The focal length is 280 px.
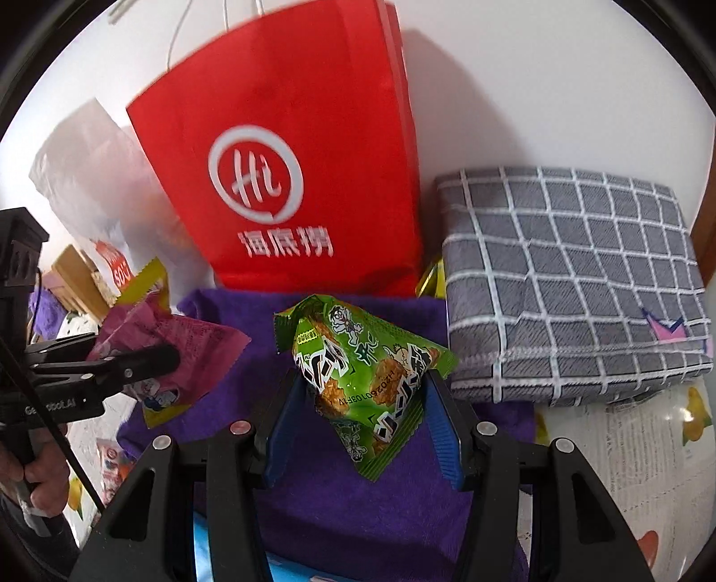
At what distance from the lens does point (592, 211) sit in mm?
198

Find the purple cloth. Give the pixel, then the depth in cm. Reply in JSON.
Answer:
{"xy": [358, 515], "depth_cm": 14.8}

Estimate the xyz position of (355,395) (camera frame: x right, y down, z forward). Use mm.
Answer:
(-3, 32, 93)

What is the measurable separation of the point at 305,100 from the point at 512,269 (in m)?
0.190

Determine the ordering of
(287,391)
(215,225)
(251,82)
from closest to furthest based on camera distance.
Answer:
(287,391) → (251,82) → (215,225)

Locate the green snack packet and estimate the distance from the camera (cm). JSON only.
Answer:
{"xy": [363, 372], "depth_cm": 9.7}

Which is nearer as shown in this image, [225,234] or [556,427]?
[556,427]

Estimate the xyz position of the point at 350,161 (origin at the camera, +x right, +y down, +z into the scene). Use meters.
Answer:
(-0.008, -0.092, 0.161)

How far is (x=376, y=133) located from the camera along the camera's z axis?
0.144 metres

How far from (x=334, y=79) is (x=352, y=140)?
0.042 m

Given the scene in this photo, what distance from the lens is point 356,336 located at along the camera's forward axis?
0.349 ft

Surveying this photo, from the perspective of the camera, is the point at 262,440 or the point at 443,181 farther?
the point at 443,181

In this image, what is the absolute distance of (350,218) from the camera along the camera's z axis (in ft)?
0.642

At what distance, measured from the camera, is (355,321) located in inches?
4.42

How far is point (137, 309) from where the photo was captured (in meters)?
0.133

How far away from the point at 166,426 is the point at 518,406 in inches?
12.13

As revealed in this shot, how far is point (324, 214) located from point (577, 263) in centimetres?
22.1

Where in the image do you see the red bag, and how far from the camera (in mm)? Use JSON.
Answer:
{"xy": [291, 157], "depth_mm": 163}

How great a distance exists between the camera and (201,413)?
0.218m

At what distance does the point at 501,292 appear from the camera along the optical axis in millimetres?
181
